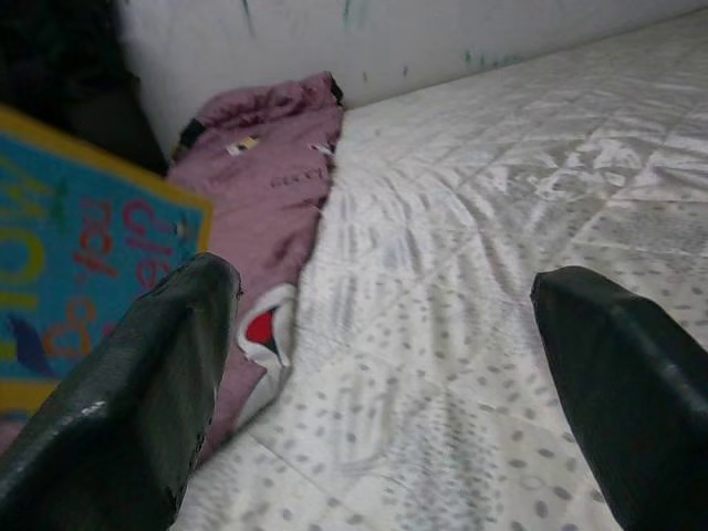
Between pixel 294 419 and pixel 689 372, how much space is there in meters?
0.278

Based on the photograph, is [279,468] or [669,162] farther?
[669,162]

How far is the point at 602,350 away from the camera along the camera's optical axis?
75mm

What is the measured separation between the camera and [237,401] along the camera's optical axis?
0.316 m

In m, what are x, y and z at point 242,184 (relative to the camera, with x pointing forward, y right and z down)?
(0.834, -0.209, -0.144)

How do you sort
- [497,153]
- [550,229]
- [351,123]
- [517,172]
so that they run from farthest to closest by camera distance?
[351,123]
[497,153]
[517,172]
[550,229]

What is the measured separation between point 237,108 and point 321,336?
1081 millimetres

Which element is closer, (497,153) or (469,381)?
(469,381)

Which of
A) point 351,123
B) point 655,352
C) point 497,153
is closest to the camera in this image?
point 655,352

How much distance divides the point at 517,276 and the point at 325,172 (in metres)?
0.455

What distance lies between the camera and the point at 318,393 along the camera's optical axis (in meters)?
0.325

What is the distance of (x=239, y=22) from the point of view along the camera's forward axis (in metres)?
1.272

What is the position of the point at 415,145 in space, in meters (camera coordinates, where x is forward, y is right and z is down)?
(0.839, 0.111, -0.217)

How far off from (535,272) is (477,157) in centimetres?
34.1

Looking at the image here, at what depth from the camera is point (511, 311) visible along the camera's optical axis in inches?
13.94

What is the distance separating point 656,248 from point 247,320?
354mm

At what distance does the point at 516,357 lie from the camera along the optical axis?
1.011ft

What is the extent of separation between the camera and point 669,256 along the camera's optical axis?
0.361m

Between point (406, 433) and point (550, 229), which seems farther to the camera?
point (550, 229)

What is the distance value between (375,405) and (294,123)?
100.7 centimetres

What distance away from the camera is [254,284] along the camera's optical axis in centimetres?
45.5

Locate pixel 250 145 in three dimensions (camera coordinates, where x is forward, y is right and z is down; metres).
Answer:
(1.093, -0.255, -0.283)

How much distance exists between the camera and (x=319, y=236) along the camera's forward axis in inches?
23.31
